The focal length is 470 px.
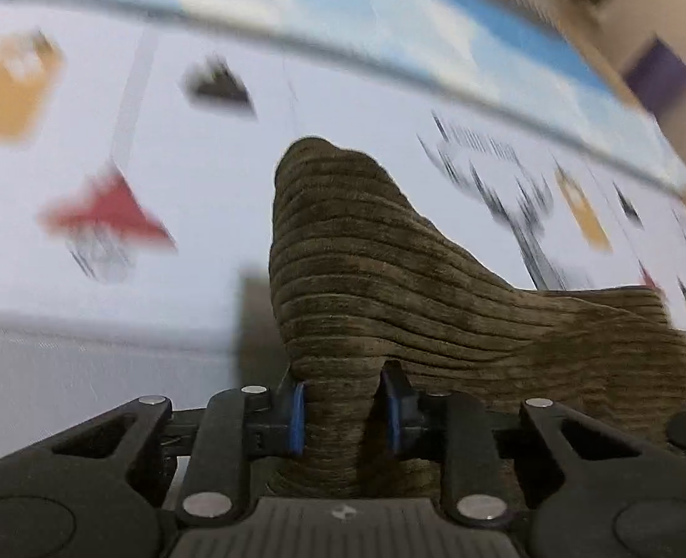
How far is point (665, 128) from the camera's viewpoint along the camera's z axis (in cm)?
110.7

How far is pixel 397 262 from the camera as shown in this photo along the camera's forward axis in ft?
0.493

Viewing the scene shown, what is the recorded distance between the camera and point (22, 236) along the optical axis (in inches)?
7.76

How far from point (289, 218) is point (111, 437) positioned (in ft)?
0.308

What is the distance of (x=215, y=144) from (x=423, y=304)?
0.203 metres

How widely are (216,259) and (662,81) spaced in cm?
135.9

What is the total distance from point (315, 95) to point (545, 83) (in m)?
0.497

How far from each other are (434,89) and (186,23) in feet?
0.900

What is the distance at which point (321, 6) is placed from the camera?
472mm

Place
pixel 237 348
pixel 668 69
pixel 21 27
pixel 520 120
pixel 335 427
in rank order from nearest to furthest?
1. pixel 335 427
2. pixel 237 348
3. pixel 21 27
4. pixel 520 120
5. pixel 668 69

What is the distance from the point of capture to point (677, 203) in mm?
718

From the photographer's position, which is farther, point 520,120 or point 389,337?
point 520,120

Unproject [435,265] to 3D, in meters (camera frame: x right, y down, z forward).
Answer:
(0.031, -0.005, 0.155)

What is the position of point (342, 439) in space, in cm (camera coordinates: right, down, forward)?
(0.0, 4.9, 13.7)

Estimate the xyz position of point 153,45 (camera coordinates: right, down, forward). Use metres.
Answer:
(-0.154, -0.185, 0.320)

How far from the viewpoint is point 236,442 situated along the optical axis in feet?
0.266

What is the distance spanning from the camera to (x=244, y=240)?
10.29 inches

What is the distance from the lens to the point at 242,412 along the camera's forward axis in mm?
95

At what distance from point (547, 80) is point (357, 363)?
29.49 inches

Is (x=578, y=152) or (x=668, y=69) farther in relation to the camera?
(x=668, y=69)

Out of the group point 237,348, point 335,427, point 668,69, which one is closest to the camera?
point 335,427

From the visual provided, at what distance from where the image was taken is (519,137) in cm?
51.3

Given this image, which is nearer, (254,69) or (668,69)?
(254,69)
